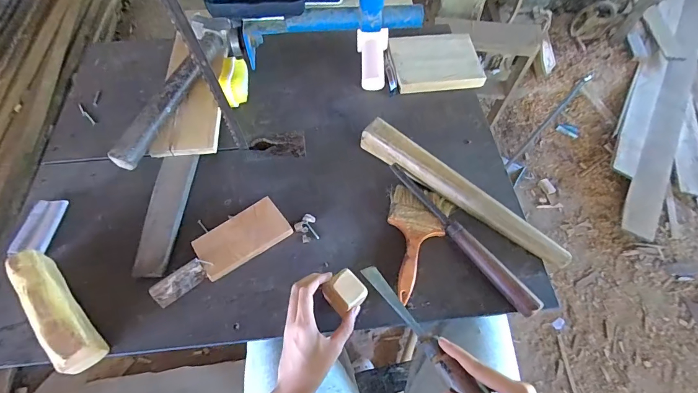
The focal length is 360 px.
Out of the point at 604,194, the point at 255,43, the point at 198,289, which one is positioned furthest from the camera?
the point at 604,194

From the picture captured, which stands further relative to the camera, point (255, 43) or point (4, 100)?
point (4, 100)

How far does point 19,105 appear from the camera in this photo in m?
1.33

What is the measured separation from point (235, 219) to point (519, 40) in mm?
1095

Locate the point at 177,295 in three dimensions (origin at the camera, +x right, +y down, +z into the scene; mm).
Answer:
(-234, 135, 488)

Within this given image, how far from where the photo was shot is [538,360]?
117.7 centimetres

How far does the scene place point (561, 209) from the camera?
1.50 metres

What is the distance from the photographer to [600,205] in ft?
5.01

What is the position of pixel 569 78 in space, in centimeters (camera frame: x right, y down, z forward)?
(110.4, -59.0, 178.6)

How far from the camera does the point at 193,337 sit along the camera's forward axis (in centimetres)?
47.8

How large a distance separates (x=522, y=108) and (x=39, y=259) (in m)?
1.88

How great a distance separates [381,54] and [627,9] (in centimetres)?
195.4

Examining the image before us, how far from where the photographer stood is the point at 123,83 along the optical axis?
0.71m

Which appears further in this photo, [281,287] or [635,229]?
[635,229]

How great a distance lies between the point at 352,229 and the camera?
56.1 centimetres

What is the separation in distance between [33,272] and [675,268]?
74.00 inches

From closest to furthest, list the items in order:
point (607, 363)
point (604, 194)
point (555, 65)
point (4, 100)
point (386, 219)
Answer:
point (386, 219) < point (607, 363) < point (4, 100) < point (604, 194) < point (555, 65)

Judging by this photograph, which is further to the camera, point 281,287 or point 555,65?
point 555,65

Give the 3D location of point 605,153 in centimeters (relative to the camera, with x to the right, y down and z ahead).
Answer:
(116.5, -19.6, 162.5)

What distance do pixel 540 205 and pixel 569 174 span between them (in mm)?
272

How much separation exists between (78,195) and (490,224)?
0.66 meters

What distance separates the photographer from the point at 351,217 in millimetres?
571

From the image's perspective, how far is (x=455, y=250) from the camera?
0.54 meters
